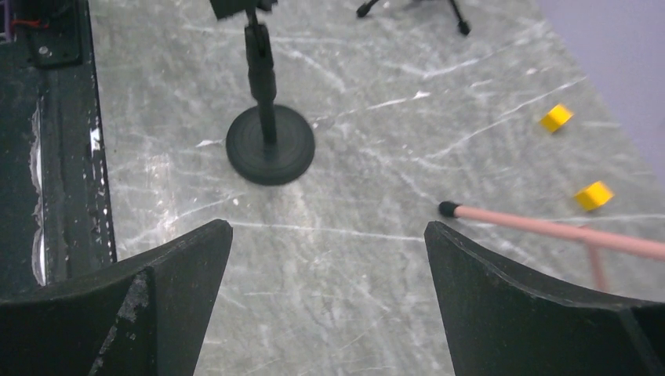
Query: how far is the point at column 161, row 146 from the point at column 41, row 94 in real life
(in centimetres) Just the number.
Result: 16.6
Query: Going by depth from the camera, is the point at column 134, row 357 the nearer one relative to the point at column 161, row 146? True or false?
Result: true
Query: How far is the point at column 226, row 102 away from the point at column 134, row 357 in centimetres? Just the number.
Result: 41.0
Query: Is the point at column 41, row 94 less than 73 centimetres from the camera? True or false?
Result: true
Query: How far does the point at column 637, row 216 lie from the point of view of this shot in centimetres? Just the number.
Result: 45.8
